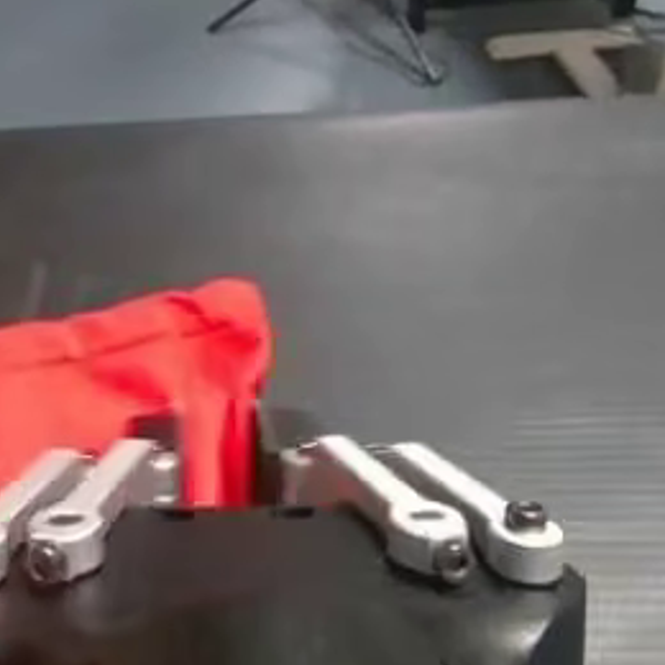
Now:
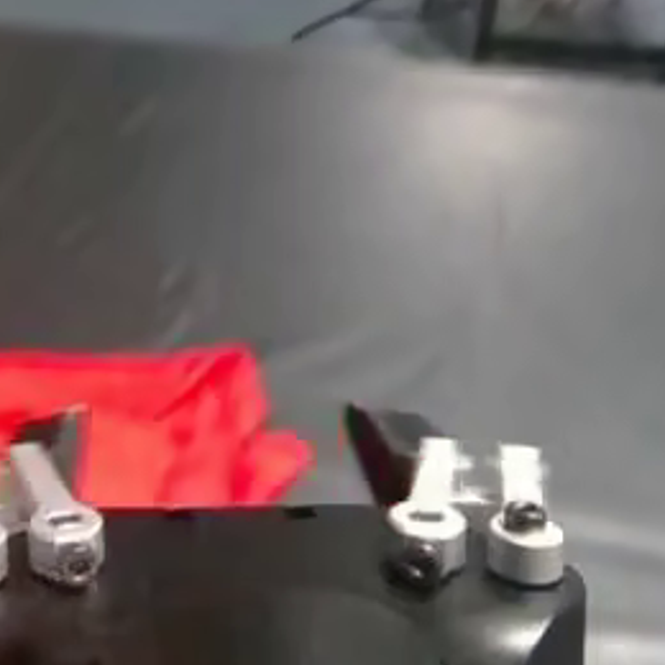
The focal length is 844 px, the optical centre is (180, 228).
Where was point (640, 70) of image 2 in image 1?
[587, 6]
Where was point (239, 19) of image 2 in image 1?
[147, 18]
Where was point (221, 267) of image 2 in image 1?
out of view
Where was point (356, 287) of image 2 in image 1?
out of view
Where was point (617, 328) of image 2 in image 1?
out of view
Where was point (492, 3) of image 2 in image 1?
out of view
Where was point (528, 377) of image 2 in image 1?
out of view
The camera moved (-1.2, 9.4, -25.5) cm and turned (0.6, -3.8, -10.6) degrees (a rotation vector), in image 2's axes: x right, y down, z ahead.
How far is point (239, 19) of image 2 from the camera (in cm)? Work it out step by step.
In image 1: (147, 18)
Lens distortion: small
Corrected for the turn = (147, 18) rotated by (-0.6, 3.8, 10.6) degrees = (241, 30)
Parallax in y = 30 − 19 = 11 px
Pixels from centre = 30 − 228 = -198 px
Depth = (focal length × move down − pixels from centre × move ahead) ÷ parallax = (844 × 9.4 − (-198) × (-25.5)) ÷ 11 = (7933.6 − 5049) ÷ 11 = 2884.6 ÷ 11 = 262.2 cm
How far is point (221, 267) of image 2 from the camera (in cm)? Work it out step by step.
In image 1: out of view, so can't triangulate
Depth by eye ≈ 41.1 cm
